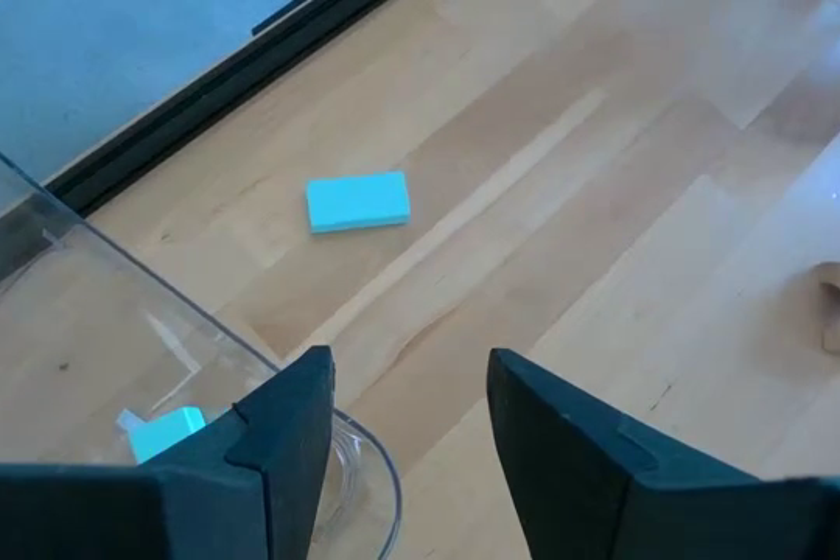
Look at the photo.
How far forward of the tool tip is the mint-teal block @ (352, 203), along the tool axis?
0.213 m.
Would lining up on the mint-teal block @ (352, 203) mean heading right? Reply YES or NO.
NO.
